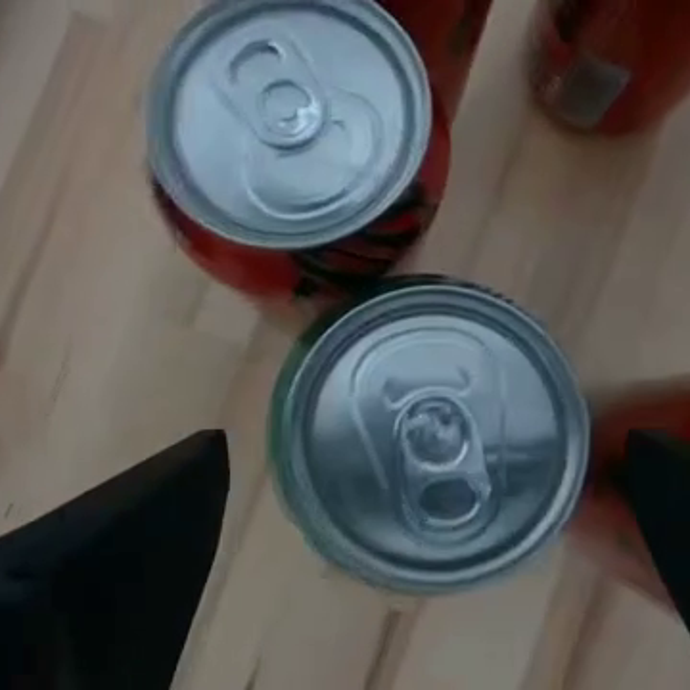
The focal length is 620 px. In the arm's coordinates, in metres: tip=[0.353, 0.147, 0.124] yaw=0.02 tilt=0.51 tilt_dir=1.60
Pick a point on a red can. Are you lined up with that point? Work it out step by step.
Red can: at (625, 50)
Spot straight below the gripper: (422, 459)
Gap right in the image ≈ 0.069 m
Gap up in the image ≈ 0.122 m
Image right, in the arm's axes = (cos(yaw), sin(yaw)) = (cos(0.02), sin(0.02)) = (1.000, 0.020)
Image up, in the arm's axes = (-sin(yaw), cos(yaw)) = (-0.020, 1.000)
Move = gap right · image right + gap up · image up = 0.069 · (1.000, 0.020) + 0.122 · (-0.020, 1.000) = (0.067, 0.123) m
New position = tip + move = (0.353, 0.147) + (0.067, 0.123) = (0.420, 0.270) m
Length of the move = √(0.067² + 0.123²) = 0.140 m
Lined up (within 0.02 m)? 0.140 ≥ 0.02, so no
